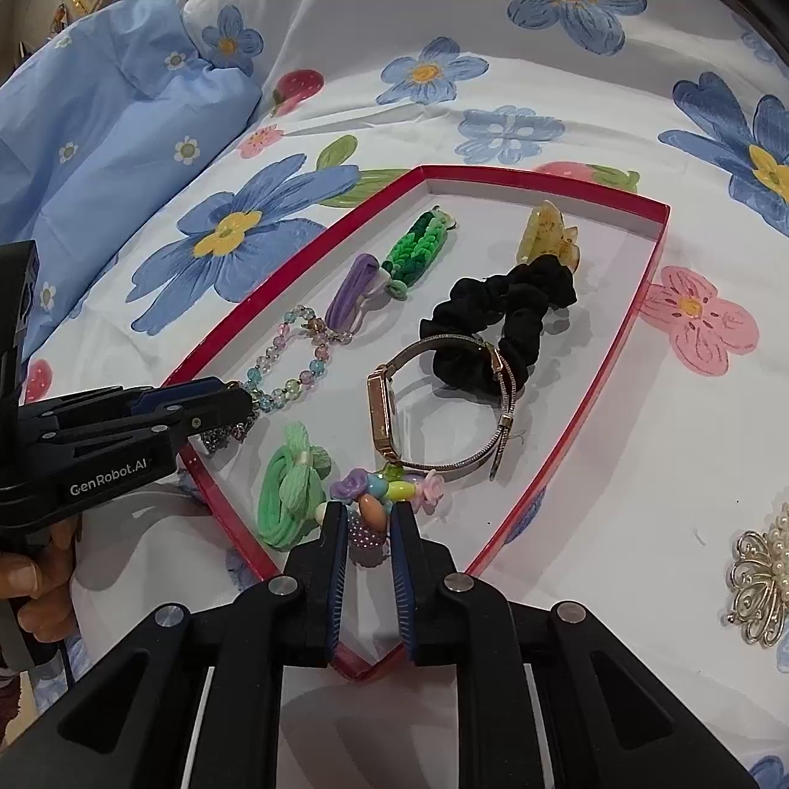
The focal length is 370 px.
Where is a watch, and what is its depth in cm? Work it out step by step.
Pixel: (380, 382)
Edges: (367, 393), (513, 411)
Size in pixels = √((513 − 367)² + (411 − 393)²) = 147 px
Physical size ≈ 5.8 cm
Distance = focal length × physical size ÷ size in pixels = 370 × 5.8 ÷ 147 = 14.6 cm
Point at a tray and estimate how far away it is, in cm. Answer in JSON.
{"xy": [619, 226], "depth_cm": 18.3}
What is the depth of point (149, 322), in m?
0.31
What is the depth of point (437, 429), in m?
0.16
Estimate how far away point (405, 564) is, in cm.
8.7
